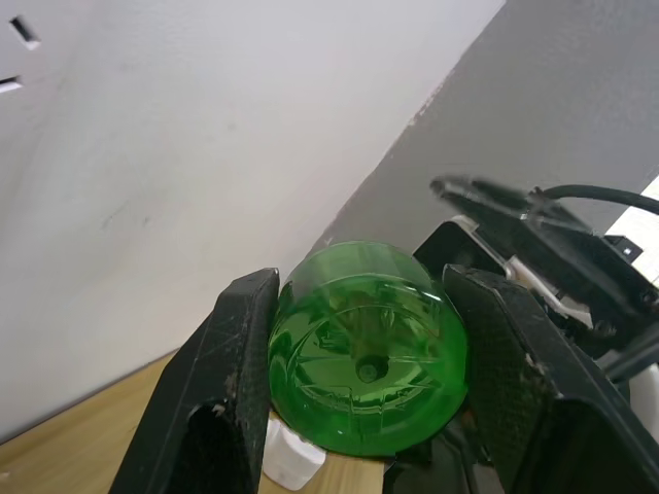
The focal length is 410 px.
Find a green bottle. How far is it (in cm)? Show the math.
Position in the image: (367, 352)
Edges: (367, 242), (367, 455)
Size in pixels = 455 - 242 = 213 px
Actual size ≈ 4.7 cm
Depth = focal length × actual size / size in pixels = 410 × 4.7 / 213 = 9.0 cm
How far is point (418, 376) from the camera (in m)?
0.09
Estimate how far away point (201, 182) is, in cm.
27.0
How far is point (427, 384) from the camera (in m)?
0.09
